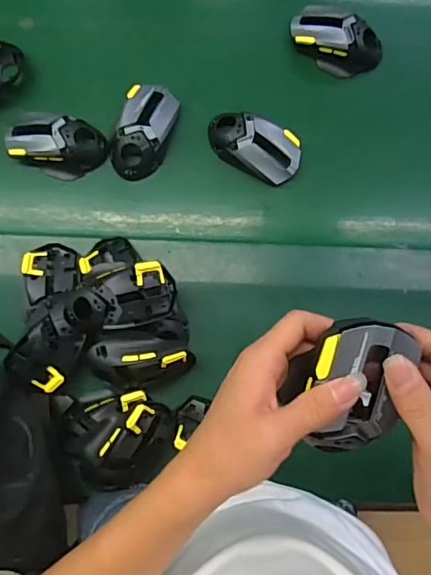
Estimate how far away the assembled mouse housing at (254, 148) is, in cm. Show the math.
Edges: (209, 122), (298, 168)
True size ≈ 12.3 cm
Apparent size = sqrt((298 - 209)^2 + (168 - 122)^2) = 100 px
Focal length ≈ 510 px
Distance from the camera = focal length * true size / apparent size = 510 * 12.3 / 100 = 62.7 cm
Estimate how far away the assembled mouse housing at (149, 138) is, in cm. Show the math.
Edges: (158, 85), (128, 180)
True size ≈ 12.2 cm
Apparent size = sqrt((158 - 128)^2 + (180 - 85)^2) = 100 px
Distance from the camera = focal length * true size / apparent size = 510 * 12.2 / 100 = 62.2 cm
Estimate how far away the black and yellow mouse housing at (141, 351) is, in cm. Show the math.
Edges: (87, 363), (189, 338)
True size ≈ 11.7 cm
Apparent size = sqrt((189 - 87)^2 + (363 - 338)^2) = 105 px
Distance from the camera = focal length * true size / apparent size = 510 * 11.7 / 105 = 56.8 cm
